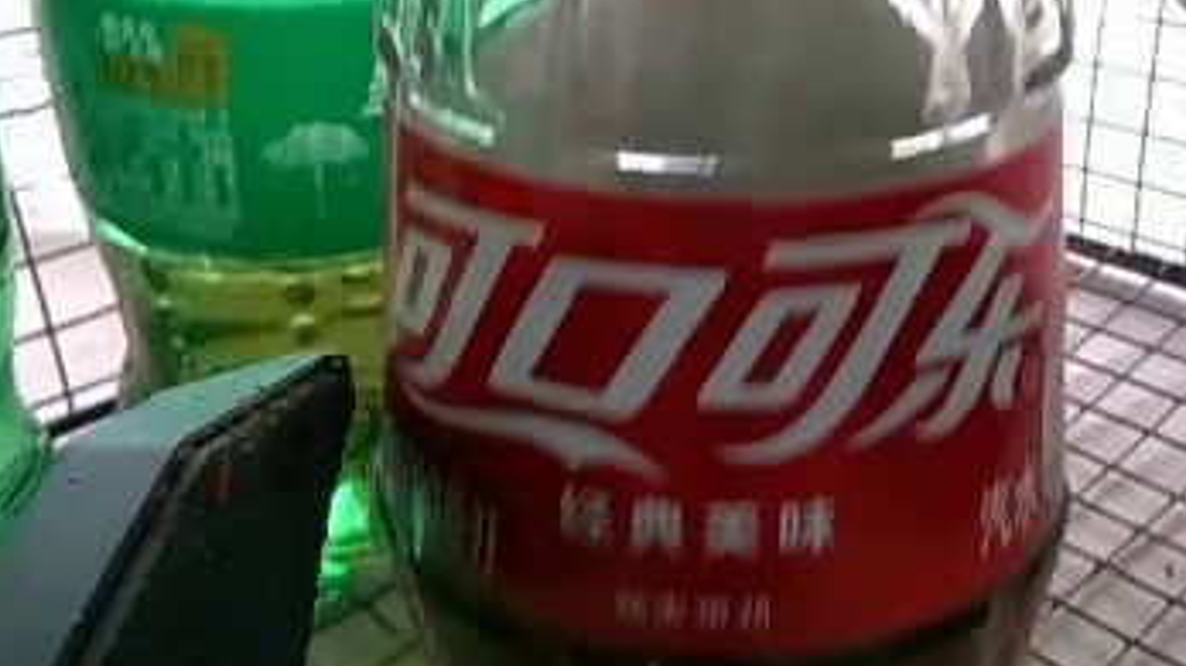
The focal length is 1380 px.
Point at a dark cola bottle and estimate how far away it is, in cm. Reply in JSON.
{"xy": [801, 285], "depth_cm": 8.5}
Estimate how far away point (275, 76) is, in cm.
14.9
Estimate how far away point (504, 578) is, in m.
0.094
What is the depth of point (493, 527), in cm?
9.3
